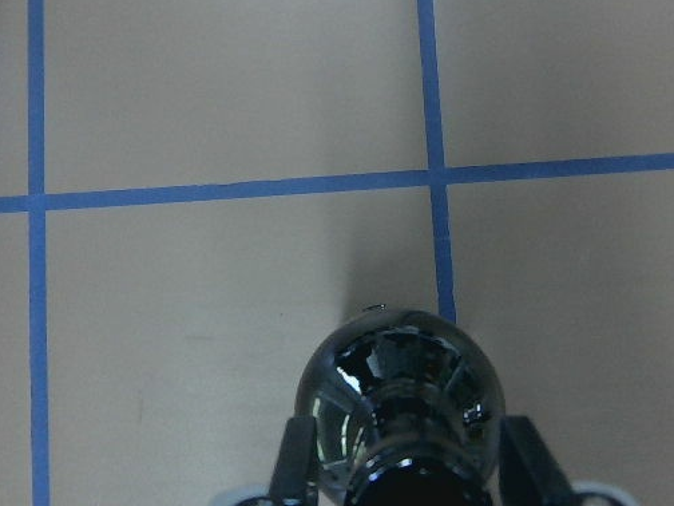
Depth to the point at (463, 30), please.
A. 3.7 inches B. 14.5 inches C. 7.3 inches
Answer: B
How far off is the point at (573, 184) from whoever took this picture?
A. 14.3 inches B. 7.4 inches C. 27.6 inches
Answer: A
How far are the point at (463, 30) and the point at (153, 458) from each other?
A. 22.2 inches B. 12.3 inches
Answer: B
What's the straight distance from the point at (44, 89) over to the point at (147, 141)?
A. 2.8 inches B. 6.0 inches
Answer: A
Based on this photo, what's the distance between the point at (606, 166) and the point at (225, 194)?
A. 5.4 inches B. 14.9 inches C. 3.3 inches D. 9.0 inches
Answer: D
